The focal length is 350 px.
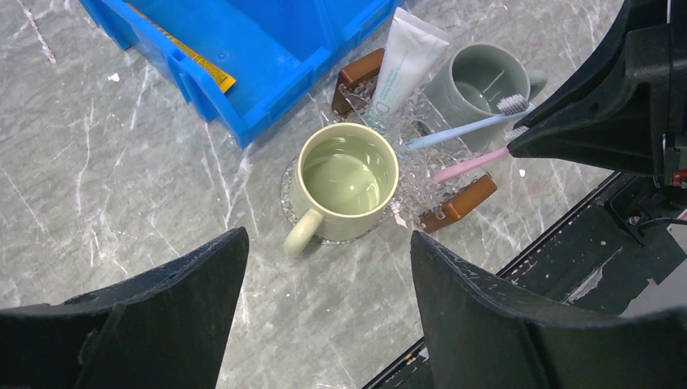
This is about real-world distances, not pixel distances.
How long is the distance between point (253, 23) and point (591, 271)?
51.7 cm

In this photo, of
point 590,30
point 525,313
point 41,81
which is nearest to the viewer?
point 525,313

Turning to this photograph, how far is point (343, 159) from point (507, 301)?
1.088 ft

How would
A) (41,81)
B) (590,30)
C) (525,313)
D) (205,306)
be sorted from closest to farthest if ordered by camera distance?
(525,313) < (205,306) < (41,81) < (590,30)

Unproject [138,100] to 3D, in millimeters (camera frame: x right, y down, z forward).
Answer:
(-233, -110, 395)

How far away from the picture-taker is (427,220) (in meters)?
0.38

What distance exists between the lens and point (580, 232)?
43.0 centimetres

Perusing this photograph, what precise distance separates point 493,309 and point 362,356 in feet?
1.05

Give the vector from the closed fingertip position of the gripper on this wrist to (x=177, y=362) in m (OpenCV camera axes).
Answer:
(-0.035, 0.024, -0.062)

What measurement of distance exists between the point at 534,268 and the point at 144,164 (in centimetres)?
45.7

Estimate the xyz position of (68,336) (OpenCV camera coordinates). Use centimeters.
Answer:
(-4.2, 2.1, 5.3)

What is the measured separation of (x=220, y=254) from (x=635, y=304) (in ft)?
1.64

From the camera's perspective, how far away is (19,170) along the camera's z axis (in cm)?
35.5

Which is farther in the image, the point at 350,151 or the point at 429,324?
the point at 350,151

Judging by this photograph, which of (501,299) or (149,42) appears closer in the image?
(501,299)

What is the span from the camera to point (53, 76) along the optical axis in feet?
1.27

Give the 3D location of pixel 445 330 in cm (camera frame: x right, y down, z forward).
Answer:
(2.9, 3.8, 9.9)

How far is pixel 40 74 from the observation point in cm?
38.6

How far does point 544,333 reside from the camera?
0.168ft

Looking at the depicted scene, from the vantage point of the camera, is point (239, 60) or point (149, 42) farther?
point (239, 60)

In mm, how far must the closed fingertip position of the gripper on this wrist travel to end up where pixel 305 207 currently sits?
177

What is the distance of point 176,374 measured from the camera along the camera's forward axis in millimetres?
86

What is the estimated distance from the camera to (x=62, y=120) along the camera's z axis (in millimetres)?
376

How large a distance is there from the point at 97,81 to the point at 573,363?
490 mm

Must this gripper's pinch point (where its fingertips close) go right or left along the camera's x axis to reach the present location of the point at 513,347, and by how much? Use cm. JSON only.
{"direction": "right", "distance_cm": 3.6}

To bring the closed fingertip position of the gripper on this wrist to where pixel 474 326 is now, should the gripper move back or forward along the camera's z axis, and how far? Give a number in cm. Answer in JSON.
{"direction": "back", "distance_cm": 7.1}

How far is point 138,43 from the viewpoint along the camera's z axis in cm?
39.4
